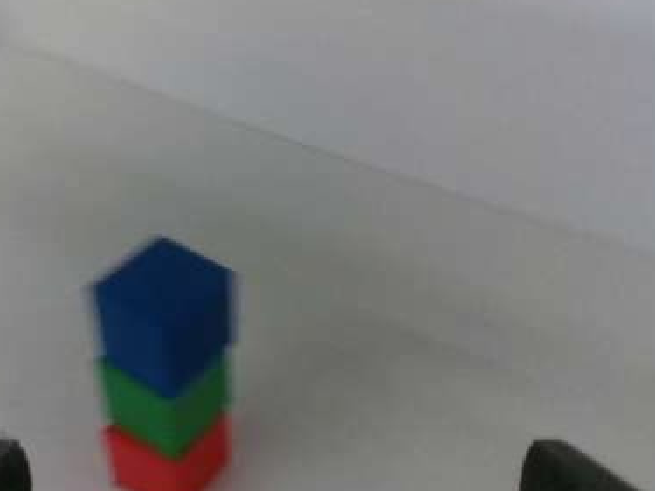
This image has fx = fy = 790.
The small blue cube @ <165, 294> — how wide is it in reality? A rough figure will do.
68 millimeters.
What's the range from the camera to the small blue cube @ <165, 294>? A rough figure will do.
364 millimeters.
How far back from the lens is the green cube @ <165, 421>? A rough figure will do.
395 millimeters.
